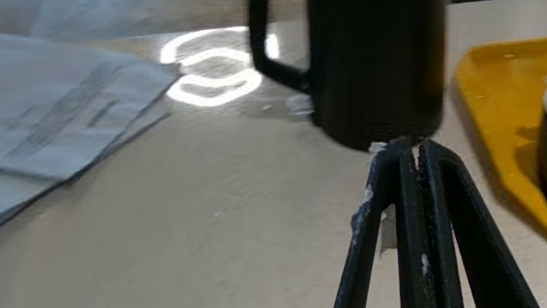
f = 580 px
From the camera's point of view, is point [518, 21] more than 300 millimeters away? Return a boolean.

true

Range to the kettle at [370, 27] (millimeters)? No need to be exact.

487

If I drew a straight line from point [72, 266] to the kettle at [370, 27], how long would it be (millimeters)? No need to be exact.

318

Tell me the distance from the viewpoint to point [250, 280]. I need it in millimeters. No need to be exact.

462

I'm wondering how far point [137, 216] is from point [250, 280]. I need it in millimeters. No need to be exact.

129

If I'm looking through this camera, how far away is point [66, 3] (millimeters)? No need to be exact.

2642

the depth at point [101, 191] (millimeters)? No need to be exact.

556

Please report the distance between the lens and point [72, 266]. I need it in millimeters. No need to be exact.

494

